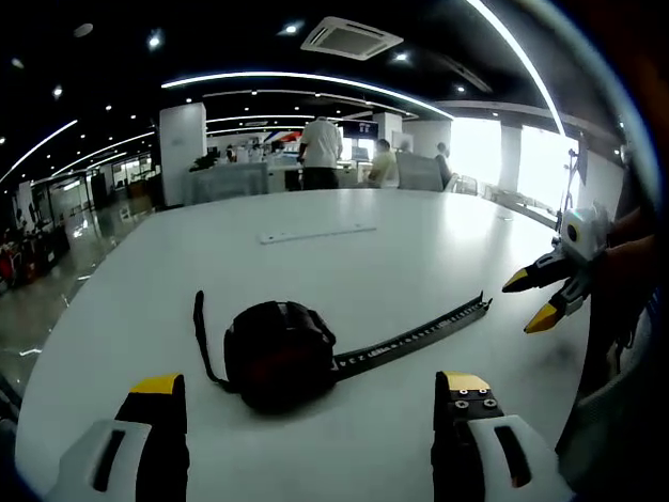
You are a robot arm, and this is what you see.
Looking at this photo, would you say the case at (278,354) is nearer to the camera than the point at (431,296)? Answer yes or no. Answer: yes
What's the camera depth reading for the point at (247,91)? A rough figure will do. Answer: around 411 cm
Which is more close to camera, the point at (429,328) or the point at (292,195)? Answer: the point at (429,328)
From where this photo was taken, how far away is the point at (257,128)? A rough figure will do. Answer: around 550 cm
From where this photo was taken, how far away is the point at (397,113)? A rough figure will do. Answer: around 568 cm
